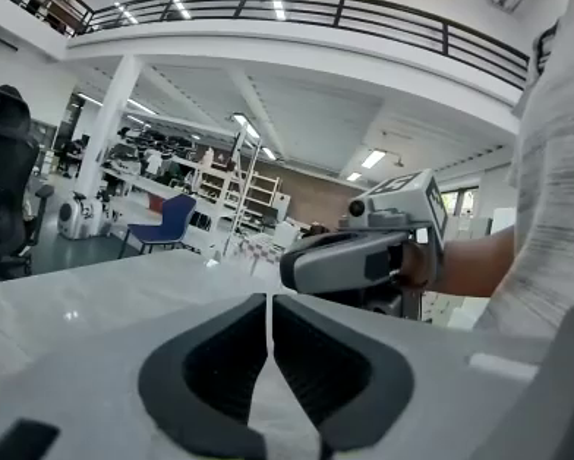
The nearer to the camera, of the spot at pixel (321, 107) and the spot at pixel (237, 153), is the spot at pixel (237, 153).
The spot at pixel (295, 180) has a depth from the camera of 4.76 metres.
Relative to the spot at pixel (377, 115), the spot at pixel (312, 202) is further back by 2.11 metres.
From where the picture was taken, the spot at pixel (132, 85) is about 2.29 metres away.
The spot at pixel (315, 317) has a depth from the camera of 0.09 metres.
The 3D distance between the spot at pixel (295, 180) and the spot at pixel (321, 107) comes to 1.94 metres.
Measured point to point, the spot at pixel (312, 202) and the spot at pixel (315, 317) are 4.74 metres apart.
